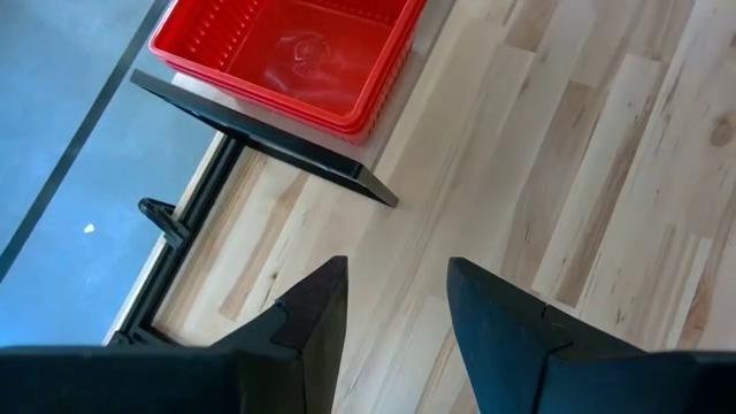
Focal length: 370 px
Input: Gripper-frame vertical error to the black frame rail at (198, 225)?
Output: 4.5 inches down
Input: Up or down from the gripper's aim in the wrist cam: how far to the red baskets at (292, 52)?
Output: 2.9 inches up
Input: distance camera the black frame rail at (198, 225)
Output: 17.5 inches
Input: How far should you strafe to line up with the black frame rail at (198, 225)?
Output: 8.6 inches left
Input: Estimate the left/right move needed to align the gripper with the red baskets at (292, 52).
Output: 2.9 inches left
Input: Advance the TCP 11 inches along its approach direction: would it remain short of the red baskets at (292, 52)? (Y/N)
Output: N
